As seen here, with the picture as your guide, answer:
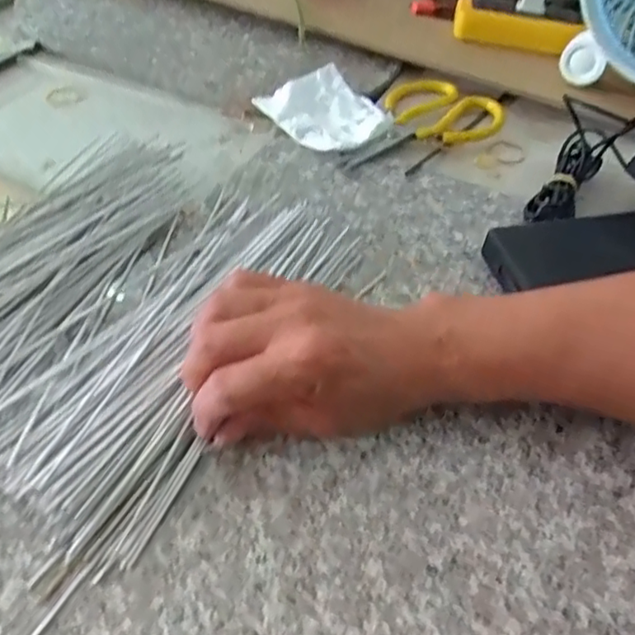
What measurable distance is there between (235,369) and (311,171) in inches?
10.25

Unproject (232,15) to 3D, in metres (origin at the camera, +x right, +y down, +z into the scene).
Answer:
(-0.095, -0.339, 0.691)

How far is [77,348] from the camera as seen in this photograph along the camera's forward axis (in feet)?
1.200

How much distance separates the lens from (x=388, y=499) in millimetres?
316

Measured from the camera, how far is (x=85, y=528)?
28.8 cm

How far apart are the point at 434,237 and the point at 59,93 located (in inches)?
15.49

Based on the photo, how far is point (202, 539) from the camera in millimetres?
297

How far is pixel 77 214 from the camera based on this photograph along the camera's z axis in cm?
43.3

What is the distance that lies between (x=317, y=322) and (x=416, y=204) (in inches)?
8.61

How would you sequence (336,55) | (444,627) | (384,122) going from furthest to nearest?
(336,55), (384,122), (444,627)

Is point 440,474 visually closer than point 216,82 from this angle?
Yes

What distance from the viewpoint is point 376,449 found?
33.4 centimetres

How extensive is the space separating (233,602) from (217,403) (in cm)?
8.9

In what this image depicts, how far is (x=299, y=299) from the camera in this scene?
312 mm

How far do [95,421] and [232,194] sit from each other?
0.223 meters

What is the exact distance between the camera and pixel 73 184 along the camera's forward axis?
456 millimetres

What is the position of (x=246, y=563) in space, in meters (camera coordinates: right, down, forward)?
(-0.033, 0.116, 0.290)

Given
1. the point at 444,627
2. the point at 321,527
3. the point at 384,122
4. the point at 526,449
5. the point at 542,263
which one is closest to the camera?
the point at 444,627

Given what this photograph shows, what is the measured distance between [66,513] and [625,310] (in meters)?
0.293

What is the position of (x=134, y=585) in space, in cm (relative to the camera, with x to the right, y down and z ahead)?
(-8.3, 12.2, 28.0)

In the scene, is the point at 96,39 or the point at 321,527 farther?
the point at 96,39

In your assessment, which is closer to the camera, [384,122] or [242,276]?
[242,276]

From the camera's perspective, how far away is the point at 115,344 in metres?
0.360
